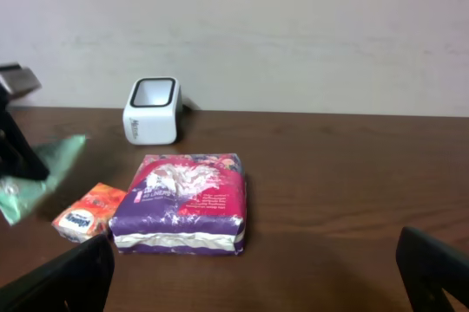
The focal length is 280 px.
### Checking alignment with the teal packet: does the arm go left or right?
left

### how far do I still have to push forward to be even with the teal packet
roughly 16.2 centimeters

